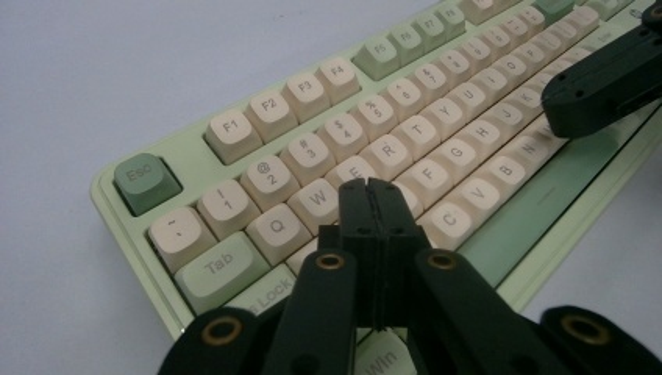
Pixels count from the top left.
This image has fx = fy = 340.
Prompt: Report the depth value at pixel <333, 238>. I need it in centimetres. Format: JSON
Response: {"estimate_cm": 8.4}

Prompt: Straight-line distance, pixel <514, 14> to pixel <47, 247>? I need it in centimetres. Format: JSON
Response: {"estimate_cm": 27.1}

Prompt: Pixel <572, 160> further away than pixel <514, 14>? Format: JSON
Response: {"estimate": false}

Prompt: How much farther off is pixel <358, 72> than pixel <272, 100>? I need it in centimetres. Format: JSON
Response: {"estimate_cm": 2.8}

Prompt: Pixel <47, 247> is less than 20 cm from camera, true? Format: JSON
Response: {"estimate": true}

